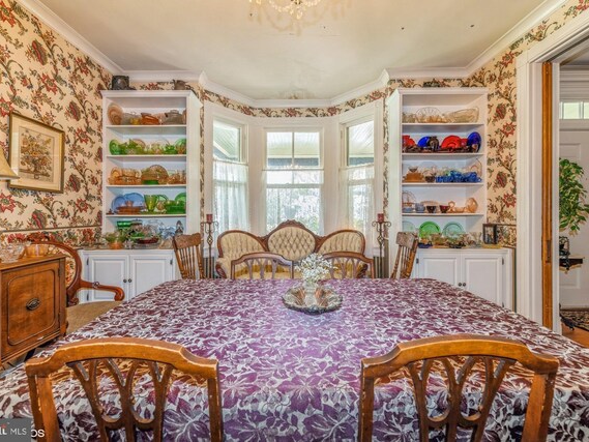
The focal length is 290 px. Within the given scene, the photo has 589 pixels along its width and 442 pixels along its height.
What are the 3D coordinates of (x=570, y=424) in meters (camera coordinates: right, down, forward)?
(0.68, 0.50, 0.72)

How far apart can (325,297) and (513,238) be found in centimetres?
248

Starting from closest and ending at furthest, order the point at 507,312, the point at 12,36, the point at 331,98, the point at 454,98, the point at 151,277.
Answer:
the point at 507,312 → the point at 12,36 → the point at 151,277 → the point at 454,98 → the point at 331,98

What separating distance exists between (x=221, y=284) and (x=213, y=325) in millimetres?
661

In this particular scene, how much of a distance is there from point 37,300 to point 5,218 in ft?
2.55

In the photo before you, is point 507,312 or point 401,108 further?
point 401,108

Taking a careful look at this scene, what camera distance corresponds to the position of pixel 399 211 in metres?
3.25

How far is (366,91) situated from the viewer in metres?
3.78

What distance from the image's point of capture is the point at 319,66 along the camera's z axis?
324 cm

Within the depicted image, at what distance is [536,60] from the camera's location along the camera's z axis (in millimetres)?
2546

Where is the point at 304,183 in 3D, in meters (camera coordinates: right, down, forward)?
(0.14, -0.54, 4.19)

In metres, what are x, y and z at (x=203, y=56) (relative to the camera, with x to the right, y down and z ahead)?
(-0.96, -1.73, 3.05)

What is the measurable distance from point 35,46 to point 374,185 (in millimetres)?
3512

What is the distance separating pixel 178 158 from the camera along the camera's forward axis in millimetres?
3313

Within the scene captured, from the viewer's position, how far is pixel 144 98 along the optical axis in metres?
3.23

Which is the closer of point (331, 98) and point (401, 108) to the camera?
point (401, 108)

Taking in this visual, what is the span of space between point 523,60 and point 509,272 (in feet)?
6.40

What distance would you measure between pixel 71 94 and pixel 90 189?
91 cm

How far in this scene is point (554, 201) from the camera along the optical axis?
258 centimetres

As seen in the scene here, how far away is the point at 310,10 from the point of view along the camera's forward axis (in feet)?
7.89

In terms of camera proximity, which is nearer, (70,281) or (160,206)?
(70,281)

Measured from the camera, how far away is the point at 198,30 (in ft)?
8.54

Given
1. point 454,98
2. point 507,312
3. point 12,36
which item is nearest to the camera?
point 507,312
